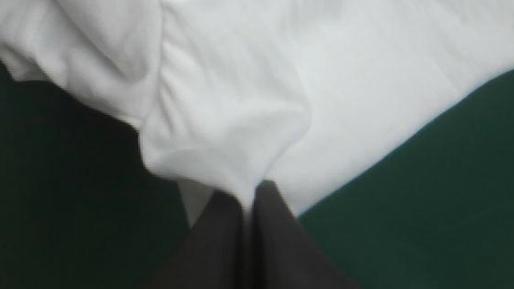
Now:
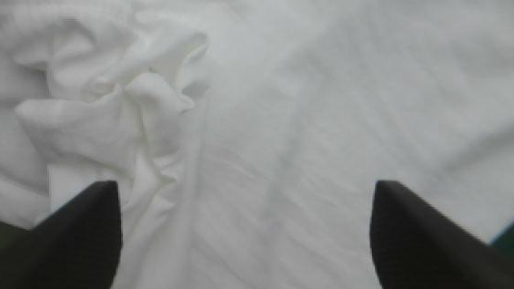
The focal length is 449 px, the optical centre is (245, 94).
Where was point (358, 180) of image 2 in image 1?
out of view
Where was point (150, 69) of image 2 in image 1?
out of view
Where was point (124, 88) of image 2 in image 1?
out of view
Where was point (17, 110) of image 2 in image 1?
out of view
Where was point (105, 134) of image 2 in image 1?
out of view
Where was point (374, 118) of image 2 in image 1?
out of view
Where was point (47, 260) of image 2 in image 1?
on the gripper
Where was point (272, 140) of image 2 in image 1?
out of view
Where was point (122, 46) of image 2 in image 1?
out of view
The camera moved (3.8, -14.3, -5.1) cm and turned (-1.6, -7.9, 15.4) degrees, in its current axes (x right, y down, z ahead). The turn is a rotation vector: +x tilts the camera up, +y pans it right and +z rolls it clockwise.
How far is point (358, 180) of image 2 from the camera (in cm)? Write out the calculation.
In image 1: out of view, so can't triangulate
Depth ≈ 23.3 cm
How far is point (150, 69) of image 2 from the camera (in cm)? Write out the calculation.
In image 1: out of view, so can't triangulate
Depth ≈ 18.5 cm
